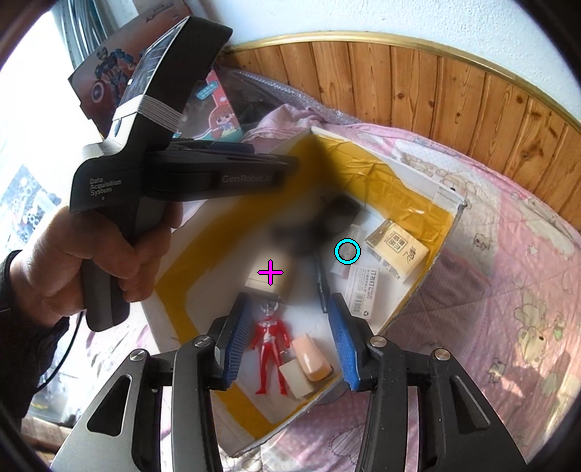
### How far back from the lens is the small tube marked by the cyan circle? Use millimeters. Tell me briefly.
297 millimeters or so.

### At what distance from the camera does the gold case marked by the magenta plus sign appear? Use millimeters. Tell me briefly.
263 millimeters.

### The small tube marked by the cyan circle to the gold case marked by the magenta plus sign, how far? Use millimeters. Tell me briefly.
Somewhere around 109 millimeters.

